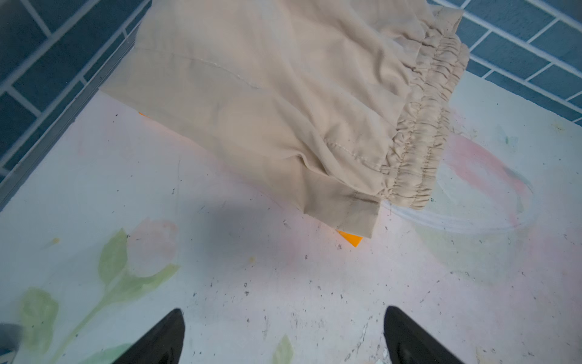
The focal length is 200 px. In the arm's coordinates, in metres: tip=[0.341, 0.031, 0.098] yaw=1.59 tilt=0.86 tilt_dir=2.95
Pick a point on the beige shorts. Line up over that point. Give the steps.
Beige shorts: at (283, 94)
Going straight down, the gripper lands at: (257, 299)
Gap right in the picture ≈ 0.008 m
Gap up in the picture ≈ 0.154 m
Picture right, in the arm's axes = (cos(yaw), sin(yaw)) = (cos(1.59), sin(1.59)) = (-0.019, 1.000)
Picture up, in the arm's axes = (-sin(yaw), cos(yaw)) = (-1.000, -0.019)
Move = gap right × picture right + gap up × picture up = 0.008 × (-0.019, 1.000) + 0.154 × (-1.000, -0.019) = (-0.154, 0.005) m
Goal = tip + move = (0.341, 0.031) + (-0.154, 0.005) = (0.187, 0.036) m
Length of the move = √((-0.154)² + 0.005²) = 0.154 m
Lined up to begin with (within 0.02 m)? 0.154 ≥ 0.02, so no
